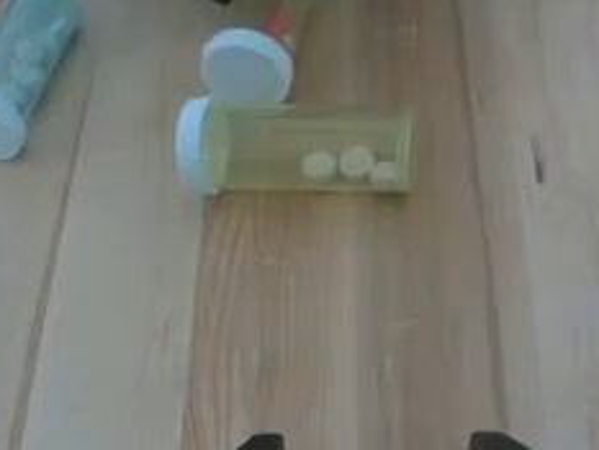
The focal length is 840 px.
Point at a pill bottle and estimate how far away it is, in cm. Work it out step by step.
Pixel: (253, 147)
Opposite edges: (176, 146), (410, 146)
Apparent size = 410 - 176 = 234 px
Actual size ≈ 6.4 cm
Depth = focal length * actual size / apparent size = 840 * 6.4 / 234 = 23.0 cm
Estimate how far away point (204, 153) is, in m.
0.221
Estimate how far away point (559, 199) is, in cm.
21.7
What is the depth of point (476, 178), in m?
0.226
